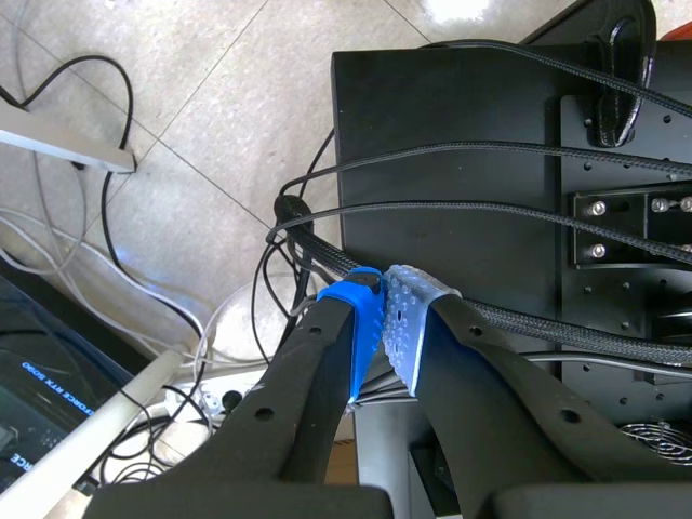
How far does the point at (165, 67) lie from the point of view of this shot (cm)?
about 73.7 centimeters

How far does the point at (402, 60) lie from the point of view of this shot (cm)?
about 29.2 centimeters

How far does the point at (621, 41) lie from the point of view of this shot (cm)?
about 28.3 centimeters

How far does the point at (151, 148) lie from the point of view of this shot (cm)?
about 75.4 centimeters

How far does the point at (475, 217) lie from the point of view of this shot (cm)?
about 31.2 centimeters

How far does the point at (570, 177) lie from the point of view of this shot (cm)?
about 30.5 centimeters

